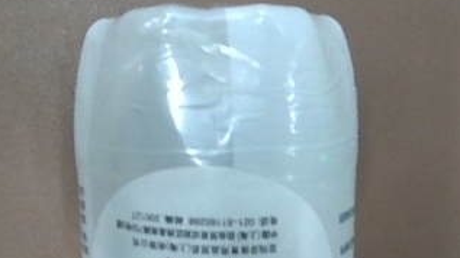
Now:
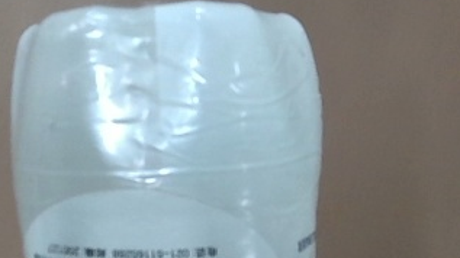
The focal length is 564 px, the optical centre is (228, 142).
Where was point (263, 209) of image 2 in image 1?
moved
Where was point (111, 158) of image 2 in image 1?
moved
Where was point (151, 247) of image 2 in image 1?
moved
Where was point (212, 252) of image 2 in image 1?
moved
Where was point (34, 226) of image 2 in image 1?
moved
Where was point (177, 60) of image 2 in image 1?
moved
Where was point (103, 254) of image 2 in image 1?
moved
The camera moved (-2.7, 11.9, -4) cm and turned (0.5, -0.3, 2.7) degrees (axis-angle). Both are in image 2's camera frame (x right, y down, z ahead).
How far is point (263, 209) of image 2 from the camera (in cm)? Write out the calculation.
Same point in image 1: it moved, so can't triangulate
Estimated depth ≈ 11.3 cm
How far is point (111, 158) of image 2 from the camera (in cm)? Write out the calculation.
Same point in image 1: it moved, so can't triangulate
Estimated depth ≈ 11.0 cm
